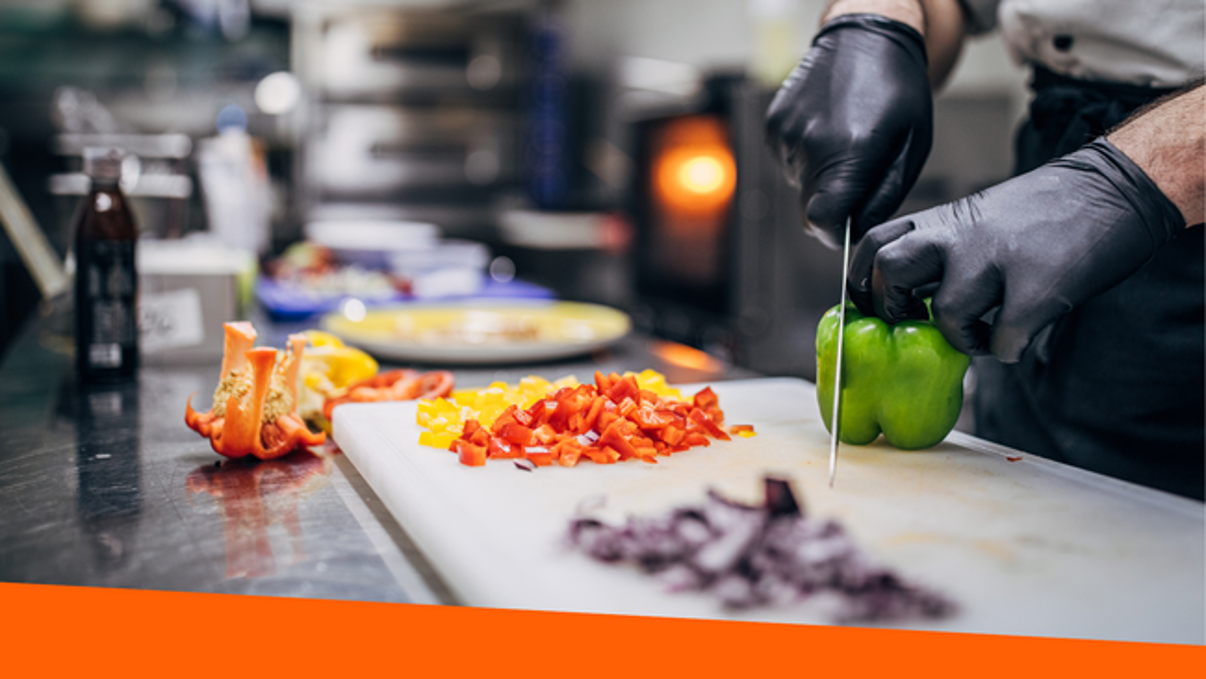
1. So how far away from us is the black glove at (1015, 249) in this picture? Report lengths in metres.
~0.678 metres.
2. Guess the length of the chopped red onion. Report lengths in metres.
~0.168 metres.
3. What's the biggest dimension of the diced vegetable pile at (574, 420)? Report lengths in metres.
~0.182 metres.
4. What size is the white plate at (483, 331) along its longest edge? Report lengths in metres.
~0.281 metres.
